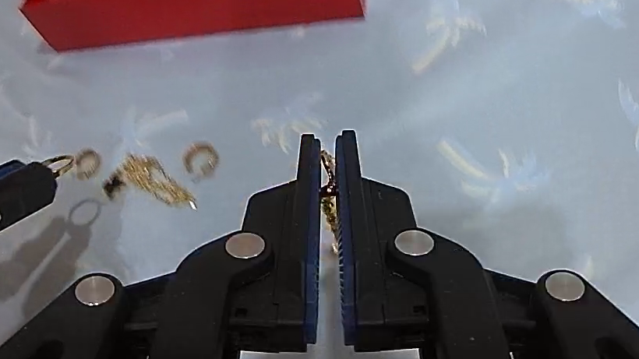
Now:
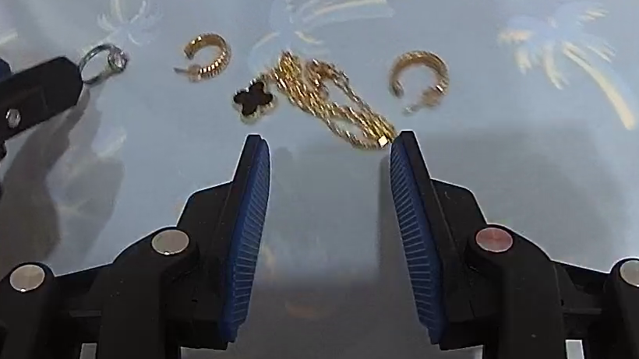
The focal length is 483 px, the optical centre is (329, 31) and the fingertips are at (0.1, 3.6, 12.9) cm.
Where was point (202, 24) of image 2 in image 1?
[83, 142]
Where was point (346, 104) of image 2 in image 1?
[162, 181]
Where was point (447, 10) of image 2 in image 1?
[221, 112]
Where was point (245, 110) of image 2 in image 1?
[110, 194]
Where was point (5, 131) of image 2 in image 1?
out of view
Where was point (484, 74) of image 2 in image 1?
[241, 150]
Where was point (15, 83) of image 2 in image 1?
out of view
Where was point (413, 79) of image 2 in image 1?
[198, 160]
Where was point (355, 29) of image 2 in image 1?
[167, 133]
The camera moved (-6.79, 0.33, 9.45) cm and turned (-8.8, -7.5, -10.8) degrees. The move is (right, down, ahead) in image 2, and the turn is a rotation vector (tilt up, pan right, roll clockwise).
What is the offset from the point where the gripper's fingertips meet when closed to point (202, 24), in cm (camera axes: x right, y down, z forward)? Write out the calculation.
Same point in image 1: (83, 142)
Lens distortion: too large to triangulate
Depth ≈ 18.2 cm
Right of the camera = (x - centre x) * depth / focal length = (202 - 329) * 18.2 / 483 = -4.8 cm
Down from the camera = (y - centre y) * depth / focal length = (24 - 31) * 18.2 / 483 = -0.3 cm
Offset = (right, down, depth) - fingertips = (-4.8, -0.3, 18.2) - (0.1, 3.6, 12.9) = (-4.9, -3.9, 5.3) cm
Would the fingertips close on that exact spot? no
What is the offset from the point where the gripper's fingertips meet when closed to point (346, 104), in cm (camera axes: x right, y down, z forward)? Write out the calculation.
Same point in image 1: (162, 181)
Lens distortion: too large to triangulate
Depth ≈ 14.7 cm
Right of the camera = (x - centre x) * depth / focal length = (346 - 329) * 14.7 / 483 = 0.5 cm
Down from the camera = (y - centre y) * depth / focal length = (104 - 31) * 14.7 / 483 = 2.2 cm
Offset = (right, down, depth) - fingertips = (0.5, 2.2, 14.7) - (0.1, 3.6, 12.9) = (0.4, -1.4, 1.8) cm
Would the fingertips close on that exact spot? no
